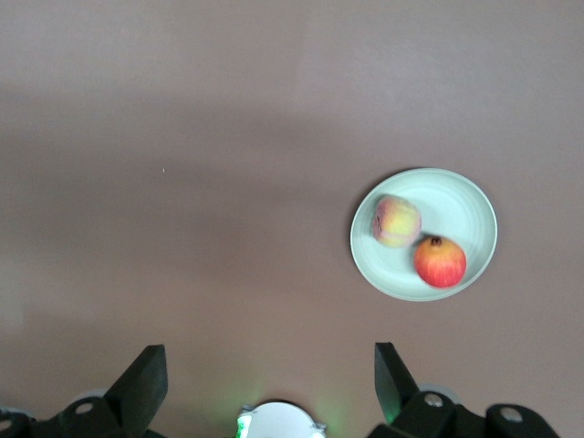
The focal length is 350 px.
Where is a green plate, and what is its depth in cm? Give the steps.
Position in the image: (457, 212)
Opposite edges: (350, 234), (496, 234)
Size in pixels = 496 - 350 = 146 px
Physical size ≈ 23.1 cm
Depth = focal length × physical size / size in pixels = 350 × 23.1 / 146 = 55.4 cm
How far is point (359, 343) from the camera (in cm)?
67.3
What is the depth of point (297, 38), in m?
0.52
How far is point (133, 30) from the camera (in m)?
0.55
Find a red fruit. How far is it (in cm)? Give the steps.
Position in the image: (439, 259)
Opposite edges: (418, 248), (461, 276)
Size in pixels = √((461 - 418)² + (276 - 248)²) = 51 px
Physical size ≈ 7.6 cm
Depth = focal length × physical size / size in pixels = 350 × 7.6 / 51 = 52.2 cm
